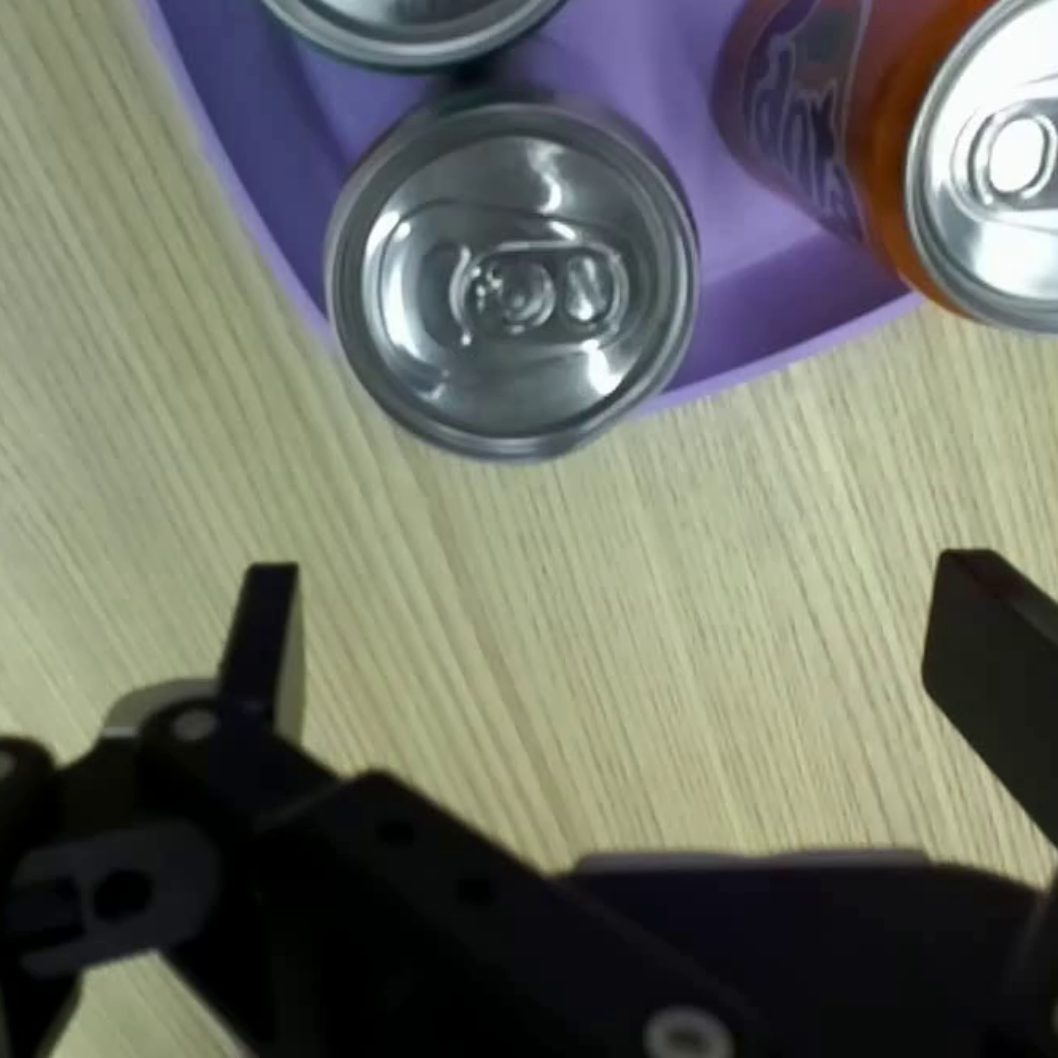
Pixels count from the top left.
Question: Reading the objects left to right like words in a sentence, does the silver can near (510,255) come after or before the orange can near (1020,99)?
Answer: before

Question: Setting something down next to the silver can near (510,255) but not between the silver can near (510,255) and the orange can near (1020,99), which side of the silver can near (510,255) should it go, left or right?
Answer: left

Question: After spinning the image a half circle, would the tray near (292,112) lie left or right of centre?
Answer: right

